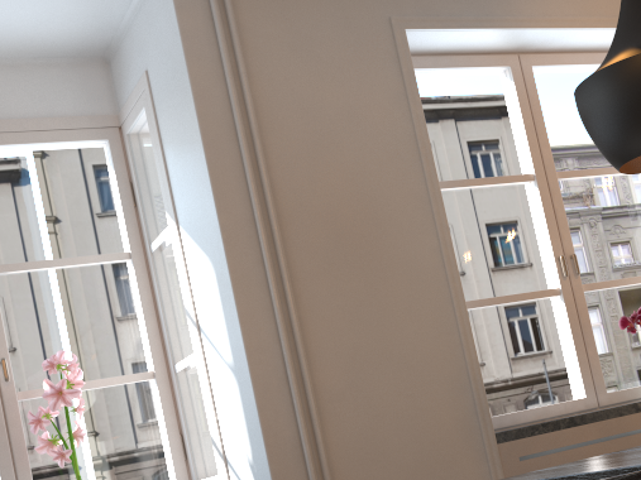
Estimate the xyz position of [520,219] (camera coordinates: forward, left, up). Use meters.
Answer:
(53.24, -9.54, 1.01)

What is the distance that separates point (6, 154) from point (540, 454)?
24.8 m

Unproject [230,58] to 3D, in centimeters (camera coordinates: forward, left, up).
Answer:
(432, 33, 67)

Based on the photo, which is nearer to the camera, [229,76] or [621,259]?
[229,76]

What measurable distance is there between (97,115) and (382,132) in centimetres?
134

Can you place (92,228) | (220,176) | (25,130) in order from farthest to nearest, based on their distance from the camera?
1. (92,228)
2. (25,130)
3. (220,176)

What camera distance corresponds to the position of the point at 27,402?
183 ft

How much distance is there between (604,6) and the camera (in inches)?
202

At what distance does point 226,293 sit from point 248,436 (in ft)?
1.73

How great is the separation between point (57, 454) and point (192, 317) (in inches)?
29.6

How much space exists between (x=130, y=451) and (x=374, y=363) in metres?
50.9

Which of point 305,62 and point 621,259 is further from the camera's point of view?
point 621,259

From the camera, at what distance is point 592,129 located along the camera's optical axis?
9.47 feet

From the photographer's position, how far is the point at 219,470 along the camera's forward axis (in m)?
4.42

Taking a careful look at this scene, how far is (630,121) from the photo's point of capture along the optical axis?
2.77 metres

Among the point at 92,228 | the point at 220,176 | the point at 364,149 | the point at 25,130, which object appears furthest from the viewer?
the point at 92,228

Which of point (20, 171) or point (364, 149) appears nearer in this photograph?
point (364, 149)

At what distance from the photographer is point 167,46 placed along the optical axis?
441 centimetres

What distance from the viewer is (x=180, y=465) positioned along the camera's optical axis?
4.78 metres

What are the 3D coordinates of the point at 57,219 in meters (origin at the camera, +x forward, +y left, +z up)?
(55.47, 12.52, 0.90)

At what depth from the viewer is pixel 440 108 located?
54.4 metres

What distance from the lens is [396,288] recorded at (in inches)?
170

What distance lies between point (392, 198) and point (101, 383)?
57.6 inches
